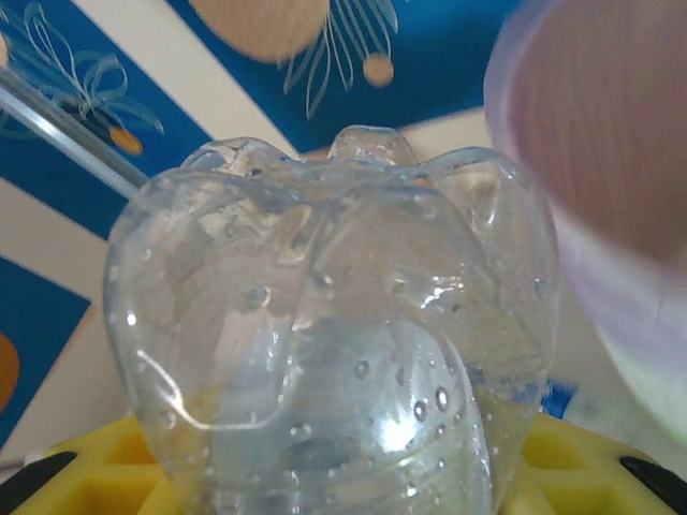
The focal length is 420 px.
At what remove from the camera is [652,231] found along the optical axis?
350 mm

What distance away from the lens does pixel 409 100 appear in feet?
1.619

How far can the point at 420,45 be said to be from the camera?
1.412 feet

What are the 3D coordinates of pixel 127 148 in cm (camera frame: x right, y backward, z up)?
(-39.0, -76.2, 19.8)

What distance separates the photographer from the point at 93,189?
2.578 feet

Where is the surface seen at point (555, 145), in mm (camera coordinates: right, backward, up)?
(132, -259, 69)

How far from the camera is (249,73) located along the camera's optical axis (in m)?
0.529

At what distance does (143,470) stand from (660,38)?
0.343 metres

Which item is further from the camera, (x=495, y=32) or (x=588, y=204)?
(x=495, y=32)

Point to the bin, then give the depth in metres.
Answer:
[612,161], 0.305 metres

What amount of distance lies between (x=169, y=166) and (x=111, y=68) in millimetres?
208

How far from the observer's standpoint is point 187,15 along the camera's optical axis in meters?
0.479

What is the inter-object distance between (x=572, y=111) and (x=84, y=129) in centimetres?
78.3

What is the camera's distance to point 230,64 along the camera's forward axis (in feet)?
1.723

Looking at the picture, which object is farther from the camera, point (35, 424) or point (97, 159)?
point (97, 159)

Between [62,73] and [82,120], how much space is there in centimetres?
10.5

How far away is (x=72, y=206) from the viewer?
0.756 metres

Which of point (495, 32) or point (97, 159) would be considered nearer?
point (495, 32)
